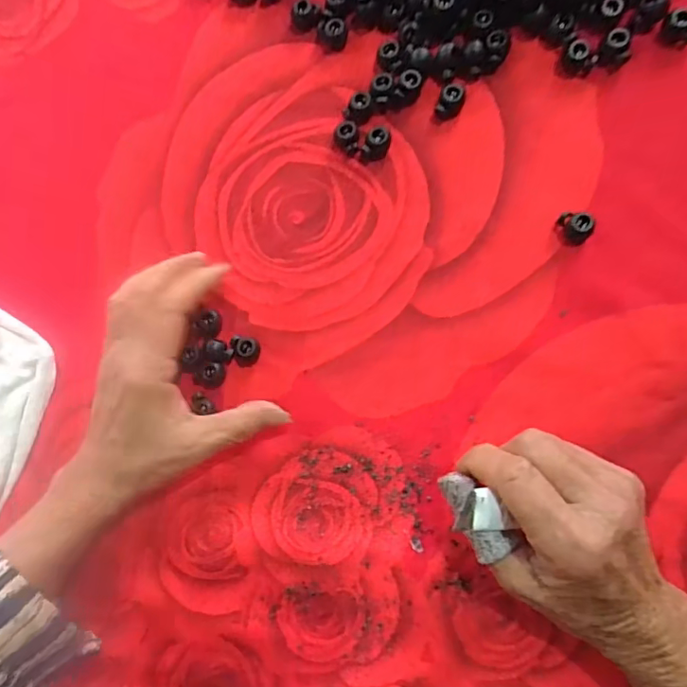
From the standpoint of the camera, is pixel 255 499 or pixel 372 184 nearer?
pixel 255 499

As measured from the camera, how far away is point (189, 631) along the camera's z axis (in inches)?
11.88

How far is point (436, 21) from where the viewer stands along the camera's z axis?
1.185ft

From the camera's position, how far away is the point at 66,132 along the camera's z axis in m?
0.370

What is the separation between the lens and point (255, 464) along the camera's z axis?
32.5 centimetres

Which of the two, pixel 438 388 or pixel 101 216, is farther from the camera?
pixel 101 216

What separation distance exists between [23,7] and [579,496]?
0.469m

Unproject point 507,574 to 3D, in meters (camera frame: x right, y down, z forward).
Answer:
(0.078, 0.112, 0.260)

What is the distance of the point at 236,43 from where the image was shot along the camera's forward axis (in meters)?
0.378

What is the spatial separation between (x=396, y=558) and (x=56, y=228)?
1.013ft

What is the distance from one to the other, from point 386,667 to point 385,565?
55mm

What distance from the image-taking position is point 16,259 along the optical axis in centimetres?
36.4

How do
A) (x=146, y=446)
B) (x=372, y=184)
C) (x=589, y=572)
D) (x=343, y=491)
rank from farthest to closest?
(x=372, y=184), (x=343, y=491), (x=146, y=446), (x=589, y=572)

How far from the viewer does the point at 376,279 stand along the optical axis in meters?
0.341

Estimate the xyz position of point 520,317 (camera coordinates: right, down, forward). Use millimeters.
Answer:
(100, -13, 329)

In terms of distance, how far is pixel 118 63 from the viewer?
0.376 m

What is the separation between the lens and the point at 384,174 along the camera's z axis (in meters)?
0.354

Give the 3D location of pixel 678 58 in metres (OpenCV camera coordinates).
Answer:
(0.186, -0.158, 0.350)

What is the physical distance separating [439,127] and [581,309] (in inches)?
5.48

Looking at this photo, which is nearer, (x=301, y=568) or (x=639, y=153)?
(x=301, y=568)

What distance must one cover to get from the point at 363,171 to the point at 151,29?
178 millimetres

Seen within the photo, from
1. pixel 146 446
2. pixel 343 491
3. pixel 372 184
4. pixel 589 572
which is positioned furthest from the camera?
pixel 372 184

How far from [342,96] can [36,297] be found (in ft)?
0.800
